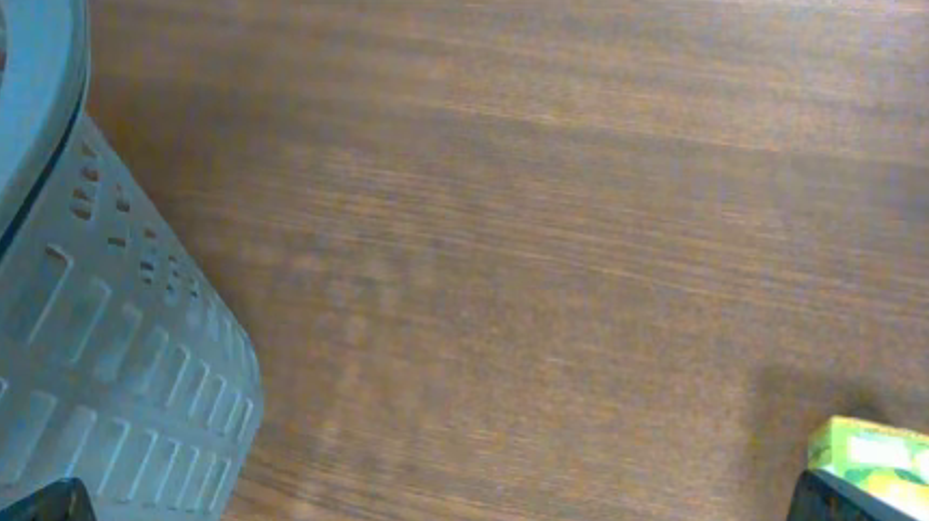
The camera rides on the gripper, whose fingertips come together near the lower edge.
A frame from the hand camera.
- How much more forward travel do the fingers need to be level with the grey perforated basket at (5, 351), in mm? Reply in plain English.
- Counting only the direction the gripper points, the grey perforated basket at (5, 351) is ahead of the jaw tips by 78 millimetres.
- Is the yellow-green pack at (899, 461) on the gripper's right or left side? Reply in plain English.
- From the hand's current position, the yellow-green pack at (899, 461) is to the right.
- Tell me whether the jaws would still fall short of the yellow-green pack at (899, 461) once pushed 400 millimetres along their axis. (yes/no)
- no
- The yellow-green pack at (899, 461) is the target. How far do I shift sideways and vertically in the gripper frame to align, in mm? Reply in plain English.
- To line the gripper up with the yellow-green pack at (899, 461) in its own frame, it should move 208 millimetres right and 149 millimetres down.
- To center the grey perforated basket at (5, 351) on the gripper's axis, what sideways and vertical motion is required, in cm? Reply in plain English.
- To line the gripper up with the grey perforated basket at (5, 351) in its own frame, it should move 11.1 centimetres left and 2.5 centimetres down.
